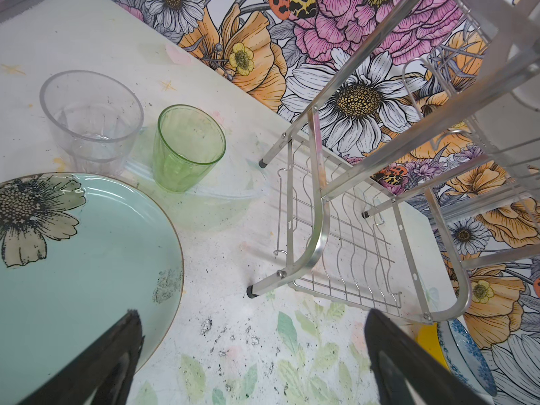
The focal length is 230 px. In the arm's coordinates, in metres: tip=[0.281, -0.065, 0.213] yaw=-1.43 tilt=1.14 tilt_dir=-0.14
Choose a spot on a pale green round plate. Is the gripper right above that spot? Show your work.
Pale green round plate: at (61, 280)
Spot straight below the gripper: (157, 346)
Offset right in the image ≈ -0.094 m
Offset up in the image ≈ 0.049 m
Image right, in the arm's axes = (cos(yaw), sin(yaw)) = (cos(-1.43), sin(-1.43)) = (0.140, -0.990)
Image up, in the arm's axes = (-sin(yaw), cos(yaw)) = (0.990, 0.140)
Move = offset right × image right + offset up × image up = -0.094 × (0.140, -0.990) + 0.049 × (0.990, 0.140) = (0.035, 0.100) m
Target = tip + move = (0.281, -0.065) + (0.035, 0.100) = (0.316, 0.035) m
Distance to move = √(0.035² + 0.100²) = 0.106 m
Lined up (within 0.02 m)? 0.106 ≥ 0.02, so no
